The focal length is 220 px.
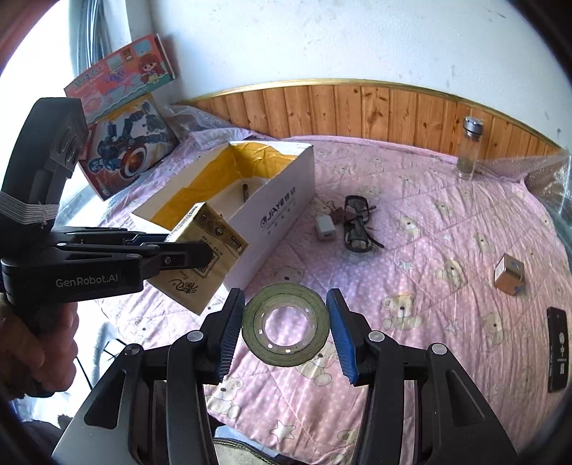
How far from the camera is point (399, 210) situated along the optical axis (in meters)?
0.42

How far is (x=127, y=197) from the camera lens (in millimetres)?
648

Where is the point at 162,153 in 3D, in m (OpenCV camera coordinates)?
(-0.553, -0.382, 0.847)

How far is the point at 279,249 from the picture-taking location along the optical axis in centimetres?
39.2

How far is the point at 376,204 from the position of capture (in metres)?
0.45

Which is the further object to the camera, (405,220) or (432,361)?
(405,220)

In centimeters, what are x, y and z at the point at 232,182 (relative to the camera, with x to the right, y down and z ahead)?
(-13.6, -14.4, 56.8)

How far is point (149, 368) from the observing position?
0.06 meters

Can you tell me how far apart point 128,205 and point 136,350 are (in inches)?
30.56

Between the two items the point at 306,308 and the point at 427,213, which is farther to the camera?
the point at 427,213

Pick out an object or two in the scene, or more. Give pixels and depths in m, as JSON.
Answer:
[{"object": "green tape roll", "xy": [286, 321], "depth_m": 0.290}]

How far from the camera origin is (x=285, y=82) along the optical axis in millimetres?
656

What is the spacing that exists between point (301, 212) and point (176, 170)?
0.57 meters

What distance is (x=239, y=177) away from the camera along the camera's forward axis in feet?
1.90

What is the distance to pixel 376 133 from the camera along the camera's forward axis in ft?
2.13

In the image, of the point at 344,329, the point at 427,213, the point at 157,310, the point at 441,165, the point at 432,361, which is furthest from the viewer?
the point at 441,165

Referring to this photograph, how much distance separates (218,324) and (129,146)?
3.257 feet

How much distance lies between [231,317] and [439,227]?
442 millimetres
